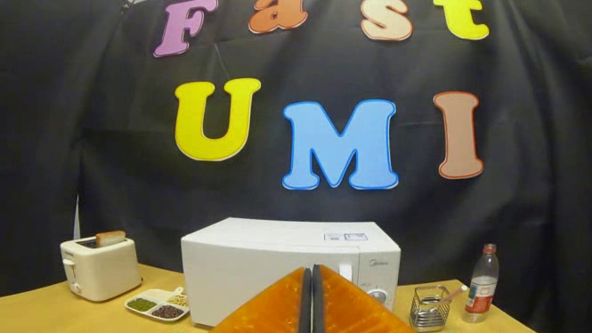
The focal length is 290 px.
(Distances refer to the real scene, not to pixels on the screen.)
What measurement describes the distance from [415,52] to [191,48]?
0.789m

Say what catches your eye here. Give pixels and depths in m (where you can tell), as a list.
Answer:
- white microwave (271,265): 0.458 m
- plastic bottle (483,282): 0.441 m
- white toaster (100,269): 0.535 m
- wire basket (430,307)

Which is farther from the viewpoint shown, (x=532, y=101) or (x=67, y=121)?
(x=67, y=121)

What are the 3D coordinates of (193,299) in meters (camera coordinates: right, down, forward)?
(-0.197, 0.291, 0.477)

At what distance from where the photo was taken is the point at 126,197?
2.983 feet

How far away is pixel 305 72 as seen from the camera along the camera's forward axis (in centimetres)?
86.3

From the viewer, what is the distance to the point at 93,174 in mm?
936

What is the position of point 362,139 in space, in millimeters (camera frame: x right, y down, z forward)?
(188, -87, 805)

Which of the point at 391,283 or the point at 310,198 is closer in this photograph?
the point at 391,283

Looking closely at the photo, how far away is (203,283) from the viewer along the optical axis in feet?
1.550

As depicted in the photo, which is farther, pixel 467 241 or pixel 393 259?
pixel 467 241

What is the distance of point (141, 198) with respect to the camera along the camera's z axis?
0.900m

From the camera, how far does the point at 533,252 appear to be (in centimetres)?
58.8

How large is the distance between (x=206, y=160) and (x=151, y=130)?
258 mm

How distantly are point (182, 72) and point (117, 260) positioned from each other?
73.8cm

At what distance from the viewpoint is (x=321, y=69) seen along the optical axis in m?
0.855

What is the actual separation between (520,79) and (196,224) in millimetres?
1164

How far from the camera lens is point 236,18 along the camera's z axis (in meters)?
0.943
